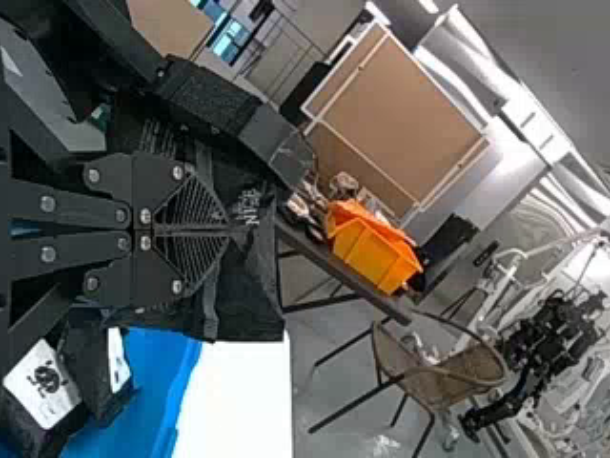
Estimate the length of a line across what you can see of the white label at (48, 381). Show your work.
True size ≈ 4.1 cm
Edges: (23, 404), (63, 369)
Size in pixels = √((63 − 23)² + (404 − 369)²) = 53 px
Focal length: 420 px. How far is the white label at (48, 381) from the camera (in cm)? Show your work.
Distance from the camera = focal length × true size ÷ size in pixels = 420 × 4.1 ÷ 53 = 32.5 cm
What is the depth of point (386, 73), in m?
3.37
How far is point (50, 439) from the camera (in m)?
0.32
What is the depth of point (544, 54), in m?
3.55
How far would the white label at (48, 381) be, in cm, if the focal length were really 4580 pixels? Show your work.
Distance from the camera = focal length × true size ÷ size in pixels = 4580 × 4.1 ÷ 53 = 354.3 cm
